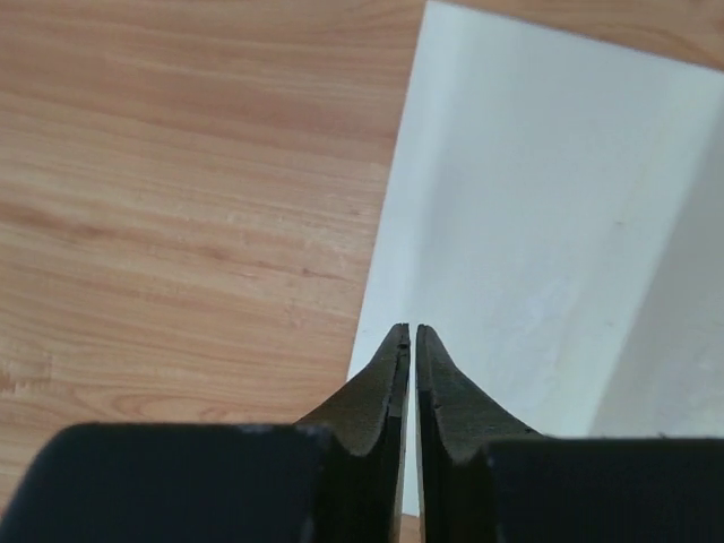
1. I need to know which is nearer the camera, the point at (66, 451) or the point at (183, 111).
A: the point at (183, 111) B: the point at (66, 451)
B
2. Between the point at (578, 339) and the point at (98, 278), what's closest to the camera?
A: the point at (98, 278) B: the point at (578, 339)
B
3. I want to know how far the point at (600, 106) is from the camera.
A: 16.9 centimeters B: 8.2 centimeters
A
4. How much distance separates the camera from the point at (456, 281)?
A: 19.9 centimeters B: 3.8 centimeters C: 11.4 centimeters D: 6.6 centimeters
A
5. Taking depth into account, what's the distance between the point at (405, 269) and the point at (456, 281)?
2.1 centimeters
